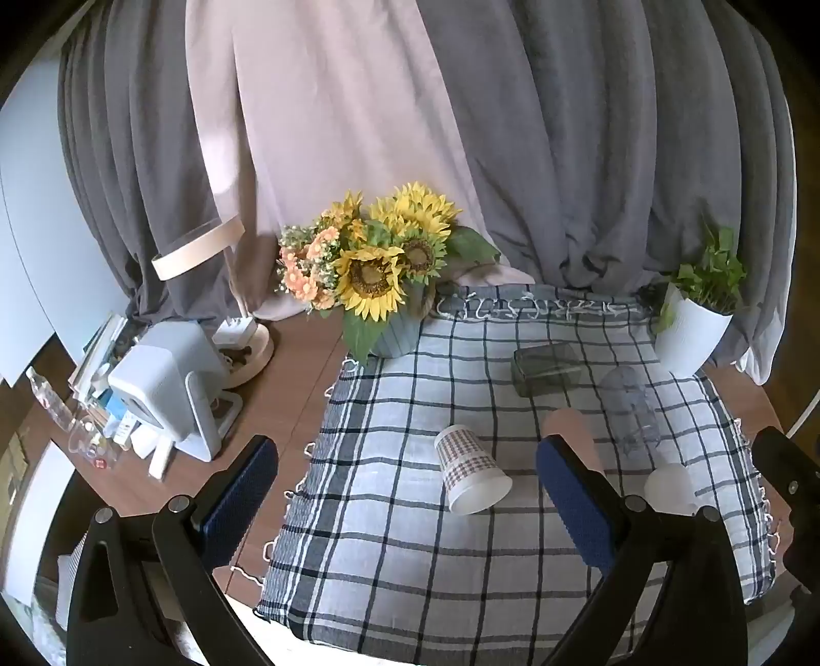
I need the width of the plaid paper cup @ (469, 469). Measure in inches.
2.4 inches
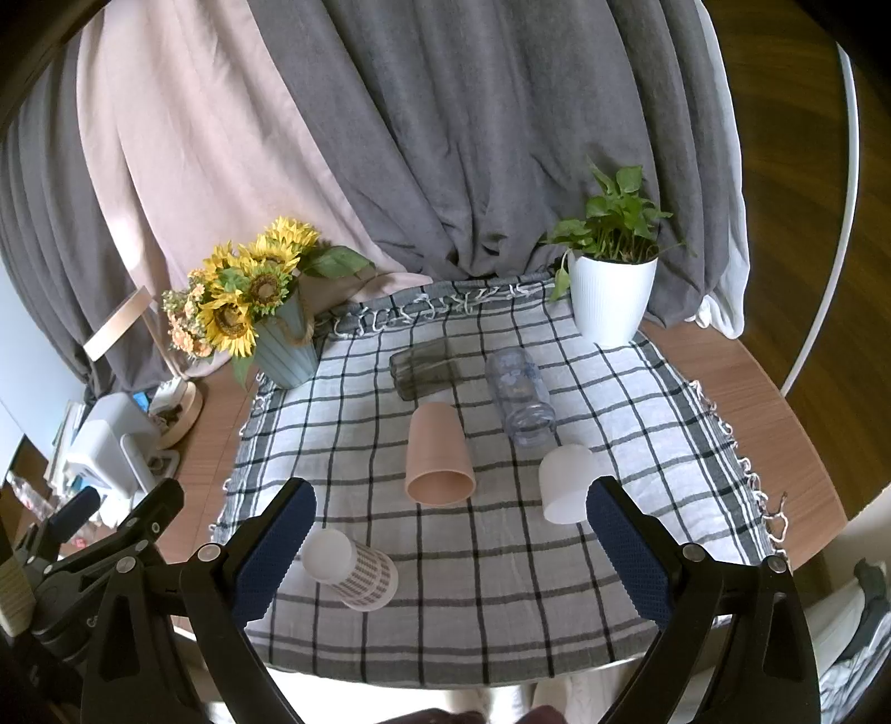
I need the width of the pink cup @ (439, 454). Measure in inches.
2.7 inches
